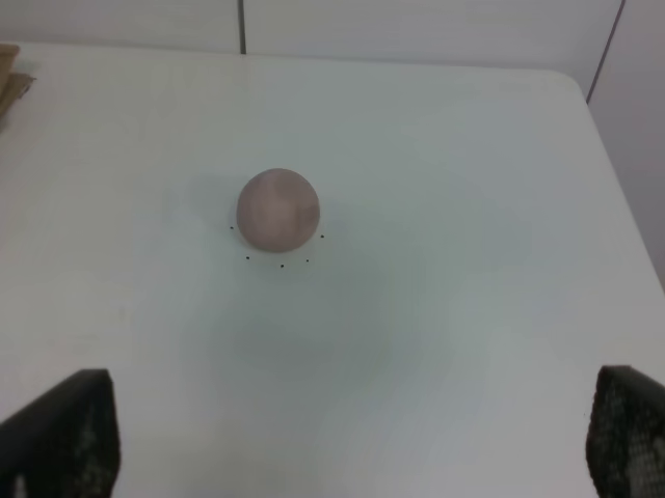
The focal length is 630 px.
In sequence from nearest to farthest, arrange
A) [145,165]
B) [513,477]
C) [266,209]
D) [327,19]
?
[513,477], [266,209], [145,165], [327,19]

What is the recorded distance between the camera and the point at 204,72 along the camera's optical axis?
2.215ft

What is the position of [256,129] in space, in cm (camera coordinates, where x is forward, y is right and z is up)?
(61.3, -7.6, 11.7)

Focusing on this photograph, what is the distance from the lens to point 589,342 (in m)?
0.460

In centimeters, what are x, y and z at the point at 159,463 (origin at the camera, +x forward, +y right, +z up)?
(39.0, -10.7, -13.0)

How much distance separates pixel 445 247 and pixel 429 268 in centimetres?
2.7

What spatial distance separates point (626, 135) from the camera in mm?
745

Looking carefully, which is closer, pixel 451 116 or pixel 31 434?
pixel 31 434

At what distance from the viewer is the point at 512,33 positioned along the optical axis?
673 millimetres

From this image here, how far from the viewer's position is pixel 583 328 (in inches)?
18.45

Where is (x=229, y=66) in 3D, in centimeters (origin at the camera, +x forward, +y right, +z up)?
(68.3, -11.3, 19.7)

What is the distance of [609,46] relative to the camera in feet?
2.213

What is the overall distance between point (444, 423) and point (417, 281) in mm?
119

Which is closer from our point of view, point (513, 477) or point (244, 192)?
point (513, 477)

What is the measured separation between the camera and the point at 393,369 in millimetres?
439

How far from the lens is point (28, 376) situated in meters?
0.427

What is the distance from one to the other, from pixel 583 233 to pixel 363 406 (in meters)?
0.249

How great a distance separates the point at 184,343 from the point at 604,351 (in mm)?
298

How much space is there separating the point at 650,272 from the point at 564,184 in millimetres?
111

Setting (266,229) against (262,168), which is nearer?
(266,229)

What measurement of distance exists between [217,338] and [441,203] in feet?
0.747

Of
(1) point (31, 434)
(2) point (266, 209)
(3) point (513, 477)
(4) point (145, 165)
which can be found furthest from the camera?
(4) point (145, 165)

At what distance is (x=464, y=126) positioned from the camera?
0.626 m
